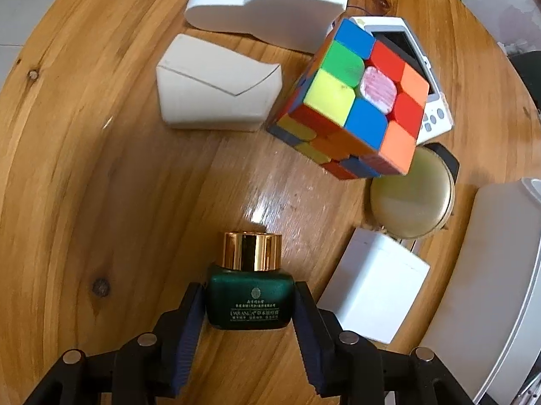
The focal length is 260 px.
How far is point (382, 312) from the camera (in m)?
0.128
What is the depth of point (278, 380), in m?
0.156
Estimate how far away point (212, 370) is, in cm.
14.7
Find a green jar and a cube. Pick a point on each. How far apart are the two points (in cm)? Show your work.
Green jar: pixel (248, 292), depth: about 10.5 cm
Cube: pixel (352, 112), depth: about 8.6 cm
Offset in the image plane: about 8.0 cm
Depth offset = 10.5 - 8.6 = 1.9 cm
Total distance = sqrt(offset in the image plane^2 + depth offset^2) = sqrt(8.0^2 + 1.9^2) = 8.2 cm
